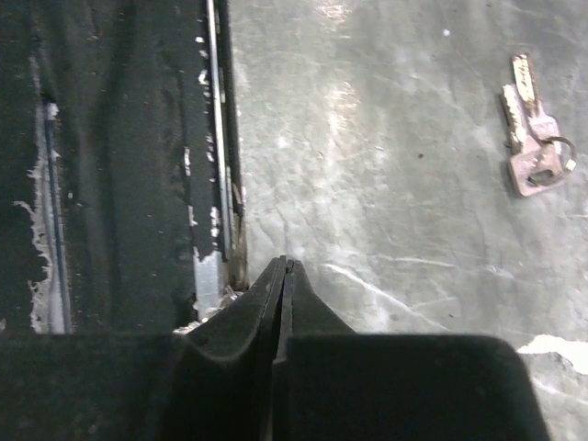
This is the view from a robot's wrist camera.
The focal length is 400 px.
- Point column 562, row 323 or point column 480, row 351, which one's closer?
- Point column 480, row 351 is closest.
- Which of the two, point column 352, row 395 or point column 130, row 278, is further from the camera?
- It's point column 130, row 278.
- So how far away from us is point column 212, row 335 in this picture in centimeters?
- It's about 7.8 cm away.
